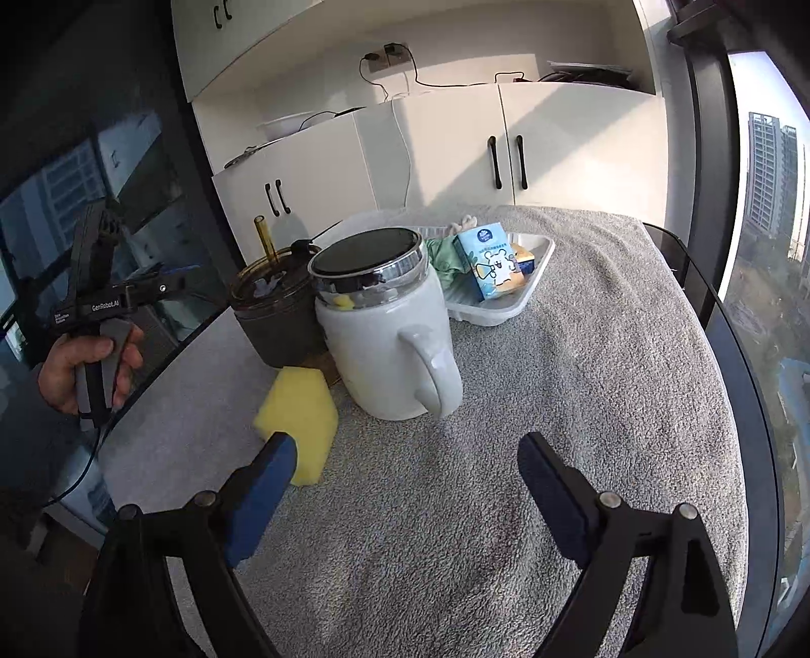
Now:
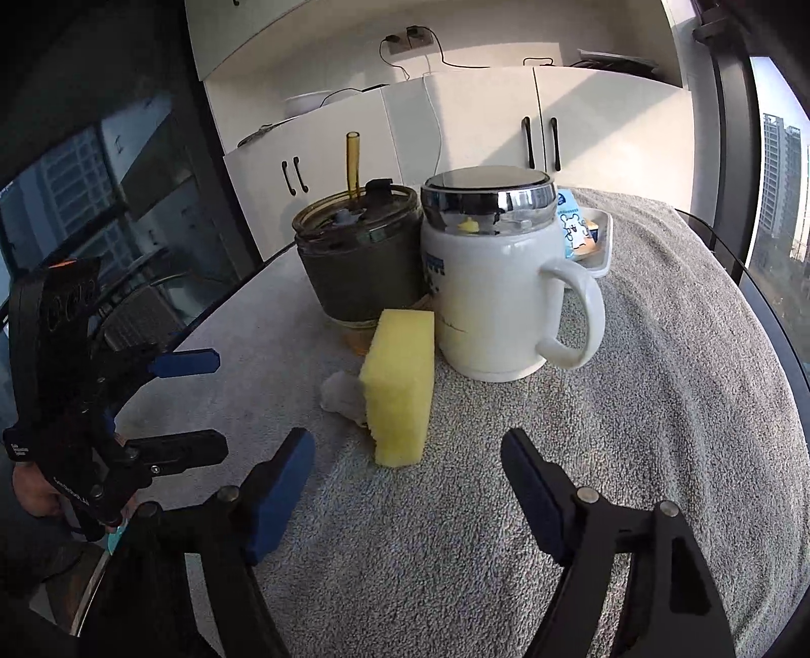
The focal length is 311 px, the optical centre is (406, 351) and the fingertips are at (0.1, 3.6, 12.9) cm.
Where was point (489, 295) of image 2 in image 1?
[360, 358]
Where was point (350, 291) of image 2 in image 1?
[273, 346]
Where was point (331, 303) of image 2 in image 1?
[263, 353]
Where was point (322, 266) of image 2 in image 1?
[249, 328]
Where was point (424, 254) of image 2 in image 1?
[318, 320]
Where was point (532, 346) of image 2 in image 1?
[411, 395]
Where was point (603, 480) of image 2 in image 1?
[461, 516]
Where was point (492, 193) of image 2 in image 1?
[358, 274]
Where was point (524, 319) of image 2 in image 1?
[394, 374]
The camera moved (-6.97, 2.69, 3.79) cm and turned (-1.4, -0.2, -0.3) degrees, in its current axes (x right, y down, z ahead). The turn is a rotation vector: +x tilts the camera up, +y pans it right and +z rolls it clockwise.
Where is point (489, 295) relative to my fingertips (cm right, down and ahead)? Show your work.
Match in image 1: (360, 358)
Lens distortion: small
With the camera's turn undone = (360, 358) rotated by (1.4, 0.2, 0.3) degrees = (361, 350)
Disparity in x = 361 - 489 = -128 px
Pixels from centre = 361 - 406 = -45 px
Depth = (focal length × move right - pixels from centre × move ahead) / disparity = (311 × (-6.97) - (-45) × 3.79) / (-128) = (-2167.67 - (-170.55)) / (-128) = -1997.12 / (-128) = 15.6 cm
Right of the camera ≈ 4.4 cm
Down from the camera ≈ -2.9 cm
From the fingertips = (right, down, depth) - fingertips = (4.4, -2.9, 15.6) - (0.1, 3.6, 12.9) = (4.3, -6.5, 2.7) cm
Between the fingers? no
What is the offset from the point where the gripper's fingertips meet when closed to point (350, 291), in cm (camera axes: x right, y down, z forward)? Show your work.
Match in image 1: (273, 346)
Lens distortion: too large to triangulate
Estimated depth ≈ 18.7 cm
Right of the camera = (x - centre x) × depth / focal length = (350 - 406) × 18.7 / 311 = -3.4 cm
Down from the camera = (y - centre y) × depth / focal length = (291 - 351) × 18.7 / 311 = -3.6 cm
From the fingertips = (right, down, depth) - fingertips = (-3.4, -3.6, 18.7) - (0.1, 3.6, 12.9) = (-3.5, -7.2, 5.8) cm
Between the fingers? no
